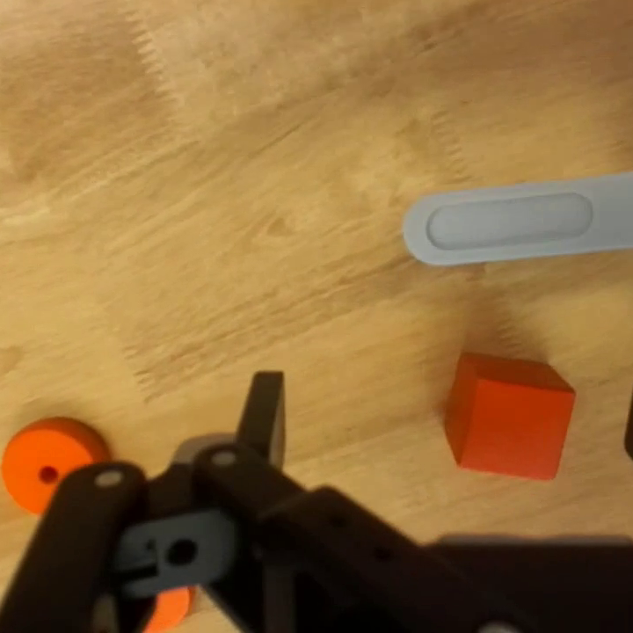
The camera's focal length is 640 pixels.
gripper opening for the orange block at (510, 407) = 1.6 inches.
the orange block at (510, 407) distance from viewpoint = 8.1 inches.
